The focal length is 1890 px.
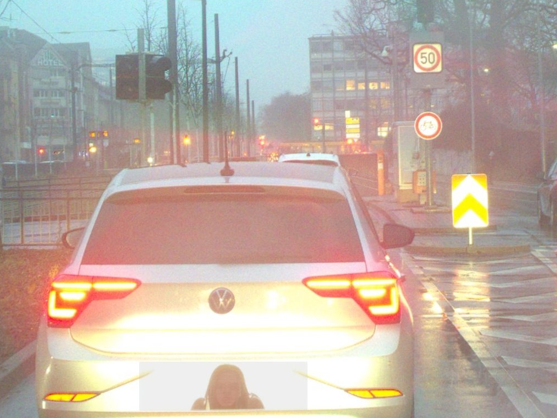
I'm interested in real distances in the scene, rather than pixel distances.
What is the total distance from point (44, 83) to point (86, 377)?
1.27 metres

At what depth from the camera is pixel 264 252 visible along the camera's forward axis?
312 inches

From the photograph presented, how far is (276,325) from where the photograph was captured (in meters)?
7.89

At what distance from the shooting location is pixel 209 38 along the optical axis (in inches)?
309

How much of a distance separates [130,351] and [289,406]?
70 centimetres

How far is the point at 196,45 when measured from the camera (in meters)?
7.87

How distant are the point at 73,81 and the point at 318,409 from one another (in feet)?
5.52

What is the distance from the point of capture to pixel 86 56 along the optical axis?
7.49m

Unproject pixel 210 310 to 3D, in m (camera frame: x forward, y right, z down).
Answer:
(7.88, -0.28, 0.42)

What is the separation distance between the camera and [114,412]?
25.8 ft

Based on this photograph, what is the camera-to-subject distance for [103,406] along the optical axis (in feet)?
25.7

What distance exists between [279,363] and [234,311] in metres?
0.29

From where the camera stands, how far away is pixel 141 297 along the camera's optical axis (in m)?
7.90

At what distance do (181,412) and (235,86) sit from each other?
1359mm

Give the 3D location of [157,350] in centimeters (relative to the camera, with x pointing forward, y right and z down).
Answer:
(787, -50, 58)

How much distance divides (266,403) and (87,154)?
127 centimetres

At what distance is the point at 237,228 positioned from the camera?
7.92 m

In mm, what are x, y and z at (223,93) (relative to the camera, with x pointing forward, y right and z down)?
(7822, -225, -477)
